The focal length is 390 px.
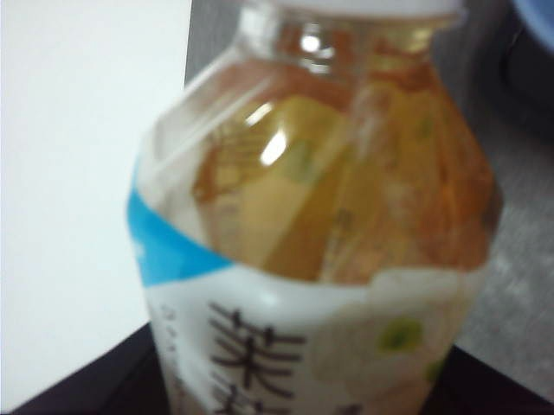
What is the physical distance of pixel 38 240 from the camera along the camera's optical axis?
606mm

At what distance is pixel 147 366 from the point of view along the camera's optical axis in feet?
0.277

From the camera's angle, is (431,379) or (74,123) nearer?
(431,379)

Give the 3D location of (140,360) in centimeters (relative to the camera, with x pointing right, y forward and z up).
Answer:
(-3.0, 8.3, -3.2)

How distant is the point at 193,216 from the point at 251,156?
52 mm

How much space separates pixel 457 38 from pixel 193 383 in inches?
9.52

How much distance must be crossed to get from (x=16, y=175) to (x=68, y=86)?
15.0 centimetres

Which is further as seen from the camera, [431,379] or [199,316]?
[199,316]

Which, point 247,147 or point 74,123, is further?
point 74,123

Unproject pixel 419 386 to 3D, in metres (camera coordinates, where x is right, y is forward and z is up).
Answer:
(0.029, 0.084, -0.038)

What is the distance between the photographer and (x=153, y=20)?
0.511 metres

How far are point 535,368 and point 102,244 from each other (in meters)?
0.616

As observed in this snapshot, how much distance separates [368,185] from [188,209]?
113 mm

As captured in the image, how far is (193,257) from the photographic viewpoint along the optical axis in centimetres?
23.2

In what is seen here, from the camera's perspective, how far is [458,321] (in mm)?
250

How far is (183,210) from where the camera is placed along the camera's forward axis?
0.252m

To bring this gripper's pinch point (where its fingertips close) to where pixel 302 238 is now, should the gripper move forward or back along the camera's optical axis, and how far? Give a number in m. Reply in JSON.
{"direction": "forward", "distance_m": 0.081}

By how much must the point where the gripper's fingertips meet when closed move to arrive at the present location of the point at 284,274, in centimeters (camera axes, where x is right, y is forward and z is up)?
(-0.1, 7.4, -0.4)

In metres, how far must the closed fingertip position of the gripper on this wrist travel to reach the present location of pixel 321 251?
0.077

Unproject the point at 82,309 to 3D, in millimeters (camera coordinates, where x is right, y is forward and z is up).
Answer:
(-343, 674, -174)

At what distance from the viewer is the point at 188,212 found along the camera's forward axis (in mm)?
249

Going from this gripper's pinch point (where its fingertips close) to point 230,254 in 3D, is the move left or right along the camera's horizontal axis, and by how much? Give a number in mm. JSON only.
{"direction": "left", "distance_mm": 31}

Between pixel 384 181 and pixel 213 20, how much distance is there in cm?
37.6

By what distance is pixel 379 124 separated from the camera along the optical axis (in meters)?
0.248

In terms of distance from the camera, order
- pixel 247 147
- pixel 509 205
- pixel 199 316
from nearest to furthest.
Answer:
pixel 199 316 < pixel 509 205 < pixel 247 147

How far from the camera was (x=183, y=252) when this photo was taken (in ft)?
0.776

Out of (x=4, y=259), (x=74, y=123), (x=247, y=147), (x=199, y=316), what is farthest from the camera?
(x=4, y=259)
